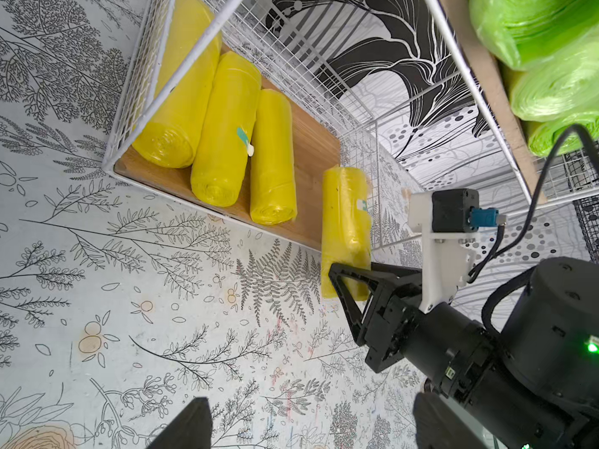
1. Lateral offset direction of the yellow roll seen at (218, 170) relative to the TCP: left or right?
left
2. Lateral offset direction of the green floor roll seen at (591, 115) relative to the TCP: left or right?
right
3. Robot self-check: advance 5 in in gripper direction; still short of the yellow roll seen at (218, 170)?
yes
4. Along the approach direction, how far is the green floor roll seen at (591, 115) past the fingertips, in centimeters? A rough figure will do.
about 13 cm
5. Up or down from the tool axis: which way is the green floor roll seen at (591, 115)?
up
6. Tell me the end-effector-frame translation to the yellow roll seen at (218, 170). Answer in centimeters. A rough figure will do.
left: 8 cm, then up: 3 cm, then forward: 18 cm
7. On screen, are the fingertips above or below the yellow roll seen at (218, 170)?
below
